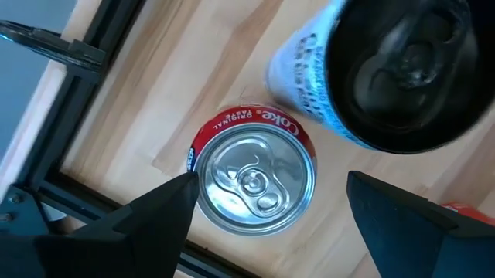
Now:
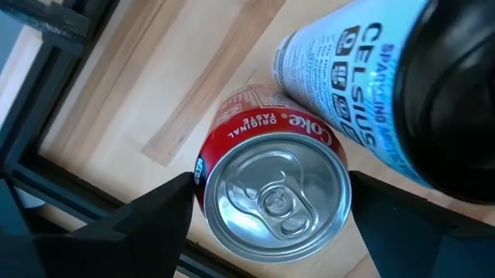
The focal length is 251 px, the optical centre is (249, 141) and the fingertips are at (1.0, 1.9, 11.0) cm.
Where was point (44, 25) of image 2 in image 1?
[67, 58]
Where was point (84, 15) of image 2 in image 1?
[100, 48]
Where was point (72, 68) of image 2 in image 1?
[90, 93]
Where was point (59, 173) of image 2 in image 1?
[79, 188]
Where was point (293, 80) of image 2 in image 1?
[275, 86]
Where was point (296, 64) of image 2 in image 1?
[277, 72]
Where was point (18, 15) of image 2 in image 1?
[46, 51]
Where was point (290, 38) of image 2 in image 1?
[274, 54]
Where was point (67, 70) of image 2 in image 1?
[86, 94]
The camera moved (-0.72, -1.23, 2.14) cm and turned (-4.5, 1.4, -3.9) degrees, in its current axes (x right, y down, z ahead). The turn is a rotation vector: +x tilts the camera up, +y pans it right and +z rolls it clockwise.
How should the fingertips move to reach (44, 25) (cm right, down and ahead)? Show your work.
Same point in image 1: (67, 58)
Lens distortion: small, but the parallax is too slight for a reliable depth
Depth ~ 15.2 cm
Right of the camera ~ -12.6 cm
Down from the camera ~ -7.1 cm
From the fingertips = (right, down, depth) - fingertips = (-12.6, -7.1, 15.2) - (1.0, 1.9, 11.0) = (-13.6, -9.0, 4.2) cm
If I closed now, would that point be between the fingertips? no
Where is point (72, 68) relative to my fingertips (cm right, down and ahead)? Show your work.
Same point in image 1: (90, 93)
Lens distortion: small
Without the rotation = (90, 93) rotated by (4.5, -1.4, 3.9) degrees = (82, 60)
Parallax in x = 82 - 72 = 10 px
Pixels from centre = 82 - 249 = -167 px
Depth = (focal length * move right - pixels from centre * move ahead) / parallax = (251 * (-0.72) - (-167) * 2.14) / 10 = (-180.72 - (-357.38)) / 10 = 176.66 / 10 = 17.7 cm
Right of the camera ~ -12.7 cm
Down from the camera ~ -5.2 cm
From the fingertips = (right, down, depth) - fingertips = (-12.7, -5.2, 17.7) - (1.0, 1.9, 11.0) = (-13.7, -7.1, 6.7) cm
If I closed now, would that point be between the fingertips? no
